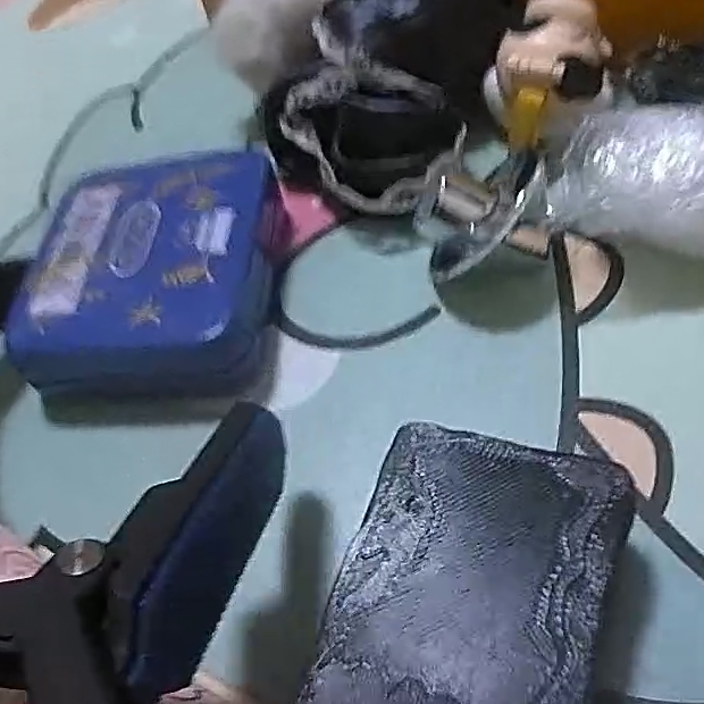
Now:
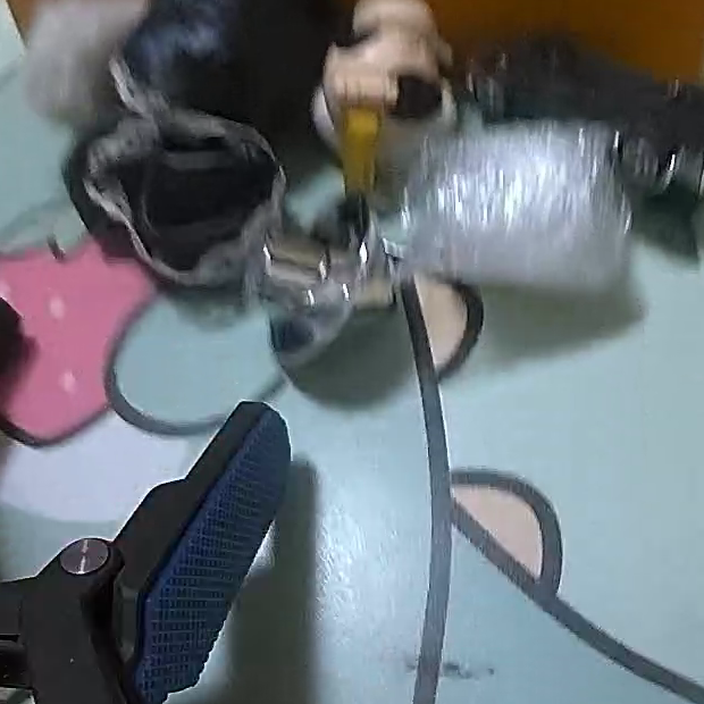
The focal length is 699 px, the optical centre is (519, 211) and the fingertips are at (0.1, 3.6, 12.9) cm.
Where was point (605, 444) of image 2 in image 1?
out of view
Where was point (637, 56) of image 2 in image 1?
out of view
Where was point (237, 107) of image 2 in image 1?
[425, 68]
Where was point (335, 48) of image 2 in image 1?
[510, 31]
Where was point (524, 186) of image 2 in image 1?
[670, 152]
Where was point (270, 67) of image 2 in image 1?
[454, 41]
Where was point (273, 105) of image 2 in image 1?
[456, 71]
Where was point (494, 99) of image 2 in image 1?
[648, 85]
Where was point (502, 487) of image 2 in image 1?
[625, 417]
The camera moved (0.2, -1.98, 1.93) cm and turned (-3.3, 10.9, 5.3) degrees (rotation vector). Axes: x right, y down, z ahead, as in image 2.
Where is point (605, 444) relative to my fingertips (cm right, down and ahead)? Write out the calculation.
In image 1: out of view, so can't triangulate
Estimated depth ≈ 13.8 cm
Right of the camera ≈ 1.8 cm
Down from the camera ≈ 4.8 cm
From the fingertips = (right, down, depth) − fingertips = (1.8, 4.8, 13.8) − (0.1, 3.6, 12.9) = (1.7, 1.2, 0.9) cm
Would the fingertips close on that exact spot? maybe
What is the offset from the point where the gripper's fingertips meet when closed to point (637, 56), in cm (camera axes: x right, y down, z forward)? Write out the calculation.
In image 1: out of view, so can't triangulate
Estimated depth ≈ 19.5 cm
Right of the camera ≈ 3.4 cm
Down from the camera ≈ -4.5 cm
From the fingertips = (right, down, depth) − fingertips = (3.4, -4.5, 19.5) − (0.1, 3.6, 12.9) = (3.3, -8.1, 6.6) cm
Would the fingertips close on that exact spot? no
